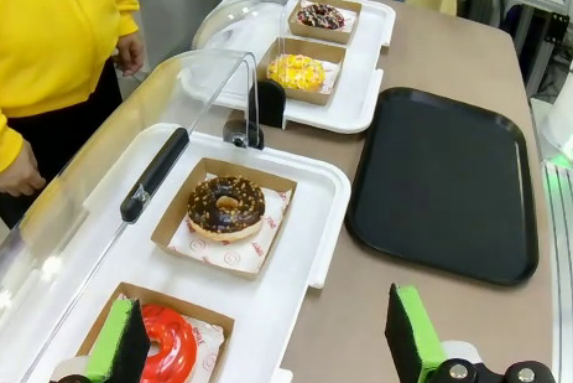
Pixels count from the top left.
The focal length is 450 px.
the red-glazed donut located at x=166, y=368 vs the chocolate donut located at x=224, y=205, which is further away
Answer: the chocolate donut
